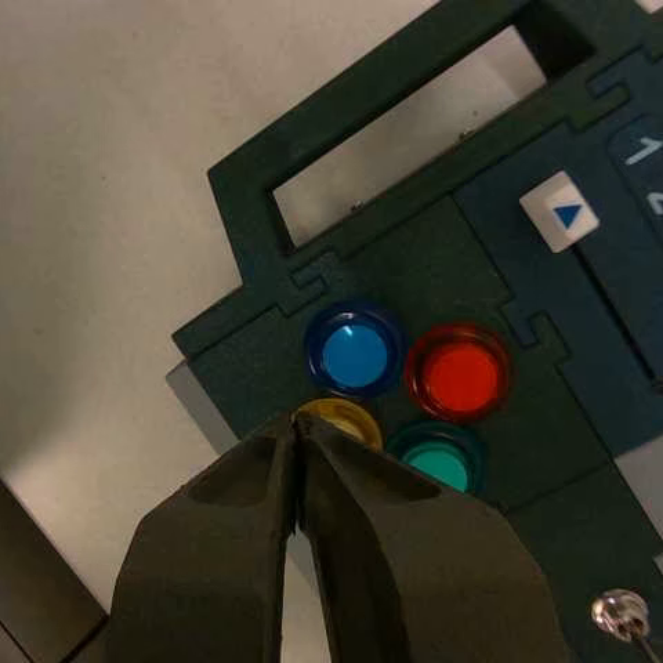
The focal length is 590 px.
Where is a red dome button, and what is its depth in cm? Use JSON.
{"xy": [460, 377], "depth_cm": 17.7}
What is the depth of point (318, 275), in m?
0.18
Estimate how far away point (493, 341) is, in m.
0.18
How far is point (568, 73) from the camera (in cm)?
16.3
